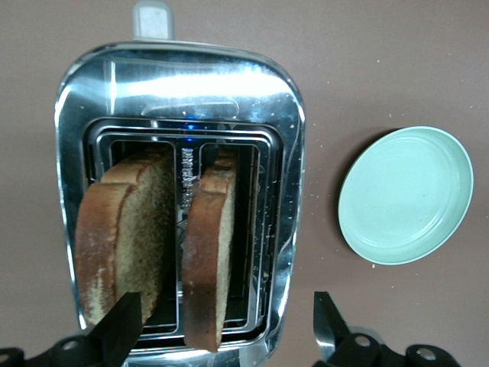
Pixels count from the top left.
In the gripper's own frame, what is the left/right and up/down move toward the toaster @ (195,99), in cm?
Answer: 1.9 centimeters left, 11.2 centimeters up
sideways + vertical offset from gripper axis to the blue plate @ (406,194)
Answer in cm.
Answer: 23.8 centimeters right, 2.9 centimeters up
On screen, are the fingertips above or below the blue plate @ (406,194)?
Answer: below
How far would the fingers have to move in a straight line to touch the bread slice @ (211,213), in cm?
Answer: ~4.9 centimeters
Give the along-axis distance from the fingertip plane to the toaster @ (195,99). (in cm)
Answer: ~1.5 centimeters
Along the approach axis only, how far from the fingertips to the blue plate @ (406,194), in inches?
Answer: ~10.2 inches
